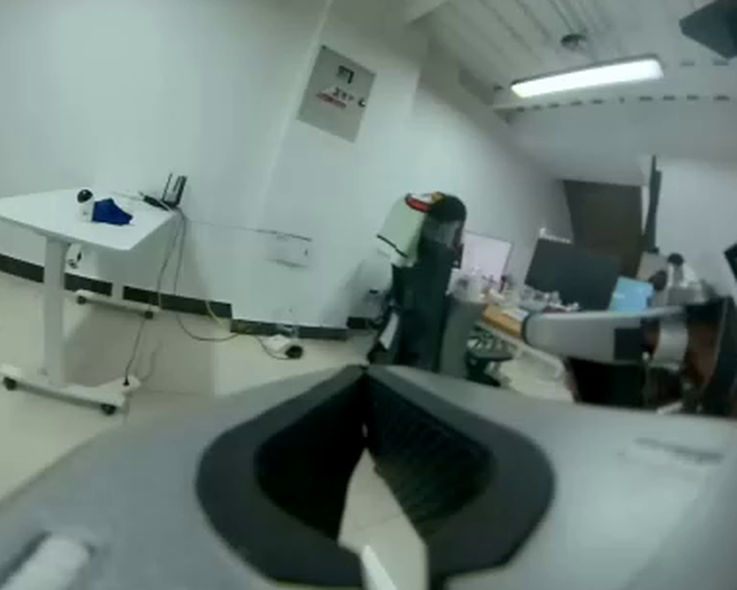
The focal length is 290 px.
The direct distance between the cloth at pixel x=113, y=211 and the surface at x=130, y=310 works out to 1.01 m.
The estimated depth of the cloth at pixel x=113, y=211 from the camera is 0.83 m.
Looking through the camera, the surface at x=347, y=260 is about 2.13 m away.
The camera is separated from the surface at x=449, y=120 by 2.32 m.
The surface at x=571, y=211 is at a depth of 3.87 m.
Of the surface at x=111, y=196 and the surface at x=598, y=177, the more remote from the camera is the surface at x=598, y=177.
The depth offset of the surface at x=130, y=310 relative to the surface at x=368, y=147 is -0.34 m.
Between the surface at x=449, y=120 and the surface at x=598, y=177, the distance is 2.70 m.
